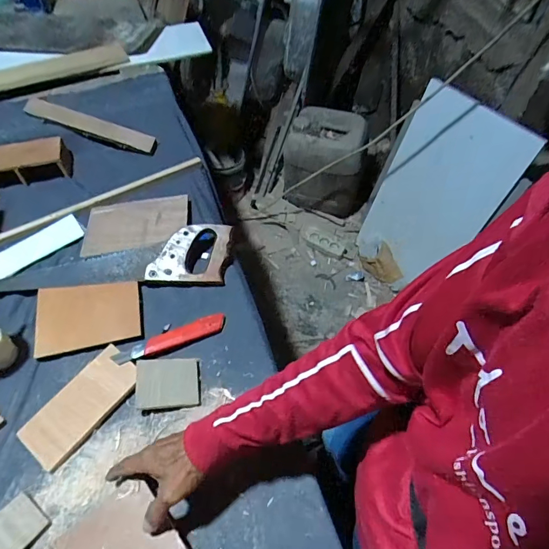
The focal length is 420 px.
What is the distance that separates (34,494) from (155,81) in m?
0.898

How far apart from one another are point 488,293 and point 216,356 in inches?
17.83

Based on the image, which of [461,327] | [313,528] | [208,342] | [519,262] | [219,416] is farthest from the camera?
[208,342]

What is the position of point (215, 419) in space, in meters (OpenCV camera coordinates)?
(-0.065, 0.160, 0.457)

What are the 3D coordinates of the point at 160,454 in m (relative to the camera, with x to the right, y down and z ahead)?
(-0.129, 0.203, 0.469)

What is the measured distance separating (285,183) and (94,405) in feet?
3.683

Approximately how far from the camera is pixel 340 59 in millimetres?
1722

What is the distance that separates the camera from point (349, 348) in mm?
396

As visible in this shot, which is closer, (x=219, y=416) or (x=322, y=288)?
(x=219, y=416)

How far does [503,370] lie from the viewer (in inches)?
9.91

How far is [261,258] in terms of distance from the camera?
1580mm

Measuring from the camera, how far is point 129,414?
0.593 m

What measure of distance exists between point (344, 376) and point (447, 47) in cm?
134.5

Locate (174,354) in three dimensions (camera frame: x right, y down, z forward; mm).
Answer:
(-153, 123, 634)

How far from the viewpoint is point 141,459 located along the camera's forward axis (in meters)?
0.478

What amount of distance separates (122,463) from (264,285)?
3.456ft

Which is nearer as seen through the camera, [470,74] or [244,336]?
[244,336]

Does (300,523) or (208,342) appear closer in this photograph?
(300,523)

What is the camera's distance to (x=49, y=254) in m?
0.744

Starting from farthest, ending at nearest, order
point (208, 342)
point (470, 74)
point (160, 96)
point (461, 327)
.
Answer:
point (470, 74)
point (160, 96)
point (208, 342)
point (461, 327)

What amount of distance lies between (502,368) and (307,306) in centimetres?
124.1

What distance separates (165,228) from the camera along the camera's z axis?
76.1 cm

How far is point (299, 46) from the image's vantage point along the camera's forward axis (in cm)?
147.3
